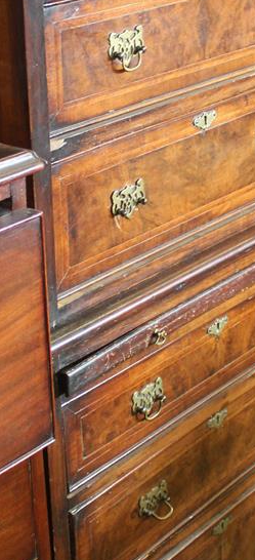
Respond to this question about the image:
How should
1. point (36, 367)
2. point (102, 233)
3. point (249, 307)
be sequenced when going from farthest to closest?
point (249, 307) > point (102, 233) > point (36, 367)

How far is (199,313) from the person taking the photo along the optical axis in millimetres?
1805

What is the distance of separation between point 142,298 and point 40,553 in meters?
0.42

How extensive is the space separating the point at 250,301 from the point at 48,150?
2.06 ft

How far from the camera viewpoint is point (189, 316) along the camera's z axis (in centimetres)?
179

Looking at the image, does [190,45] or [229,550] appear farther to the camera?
[229,550]

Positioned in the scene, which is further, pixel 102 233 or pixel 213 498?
pixel 213 498

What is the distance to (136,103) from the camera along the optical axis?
1.58 m

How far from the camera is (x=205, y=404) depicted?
1.90 meters

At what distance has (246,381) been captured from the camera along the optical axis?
6.54 feet

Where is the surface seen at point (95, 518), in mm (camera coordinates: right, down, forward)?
(-49, 364, 1715)

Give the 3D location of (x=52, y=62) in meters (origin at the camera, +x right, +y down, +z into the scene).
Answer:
(-0.10, -0.28, 1.42)

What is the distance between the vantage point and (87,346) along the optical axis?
1.58m

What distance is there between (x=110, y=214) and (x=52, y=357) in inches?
8.9

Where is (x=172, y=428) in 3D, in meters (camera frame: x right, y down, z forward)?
(0.07, 0.24, 1.83)

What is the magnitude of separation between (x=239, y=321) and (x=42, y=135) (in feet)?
2.11

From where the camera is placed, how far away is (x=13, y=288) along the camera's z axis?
1.19 meters

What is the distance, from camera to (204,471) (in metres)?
1.95

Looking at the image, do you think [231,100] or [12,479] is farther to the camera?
[231,100]

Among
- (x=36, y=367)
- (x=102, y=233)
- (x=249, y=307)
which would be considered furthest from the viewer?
(x=249, y=307)

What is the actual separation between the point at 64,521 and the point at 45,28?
0.72 metres

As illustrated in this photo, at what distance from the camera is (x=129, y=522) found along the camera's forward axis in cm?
180

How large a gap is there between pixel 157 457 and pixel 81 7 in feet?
2.48
